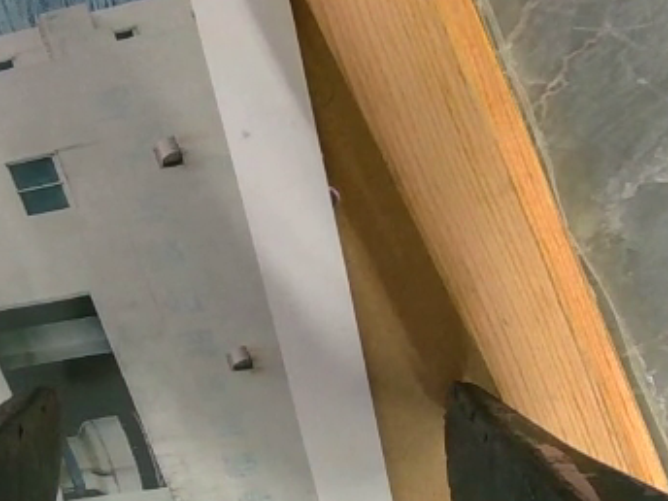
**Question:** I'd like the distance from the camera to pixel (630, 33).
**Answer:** 13.2 centimeters from the camera.

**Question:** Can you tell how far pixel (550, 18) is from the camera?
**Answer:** Maybe 13.2 centimeters.

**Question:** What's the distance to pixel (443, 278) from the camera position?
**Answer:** Estimated at 14.1 centimeters.

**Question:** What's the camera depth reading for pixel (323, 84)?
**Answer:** It's about 13.2 centimeters away.

